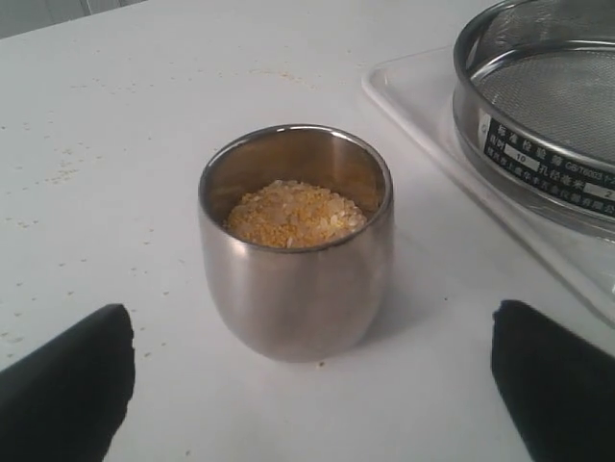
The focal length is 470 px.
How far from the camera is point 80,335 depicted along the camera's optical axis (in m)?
0.097

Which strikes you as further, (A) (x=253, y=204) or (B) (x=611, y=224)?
(B) (x=611, y=224)

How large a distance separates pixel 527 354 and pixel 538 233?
0.511 ft

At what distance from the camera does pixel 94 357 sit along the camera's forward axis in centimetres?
9.9

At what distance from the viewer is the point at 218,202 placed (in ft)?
0.588

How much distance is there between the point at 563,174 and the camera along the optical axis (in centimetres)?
22.6

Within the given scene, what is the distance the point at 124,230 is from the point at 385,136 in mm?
171

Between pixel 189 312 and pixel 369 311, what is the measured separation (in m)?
0.088

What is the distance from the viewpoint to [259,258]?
0.153 m

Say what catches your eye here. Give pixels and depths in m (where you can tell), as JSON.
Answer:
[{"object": "small rounded steel cup", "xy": [295, 245]}, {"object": "wide steel sieve", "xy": [548, 106], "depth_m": 0.318}, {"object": "white tray", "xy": [412, 96], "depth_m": 0.340}, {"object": "grains", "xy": [295, 214], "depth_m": 0.189}]

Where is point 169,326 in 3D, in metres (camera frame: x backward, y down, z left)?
(-0.214, 0.053, 0.061)

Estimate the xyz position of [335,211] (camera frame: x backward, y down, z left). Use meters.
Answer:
(-0.193, 0.001, -0.012)

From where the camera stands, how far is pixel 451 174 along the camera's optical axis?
10.90 inches

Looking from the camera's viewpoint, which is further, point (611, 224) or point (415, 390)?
point (611, 224)

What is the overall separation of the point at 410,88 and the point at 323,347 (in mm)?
231

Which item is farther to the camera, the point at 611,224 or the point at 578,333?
the point at 611,224

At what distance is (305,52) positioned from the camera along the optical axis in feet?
1.308

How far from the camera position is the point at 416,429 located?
17.9 cm
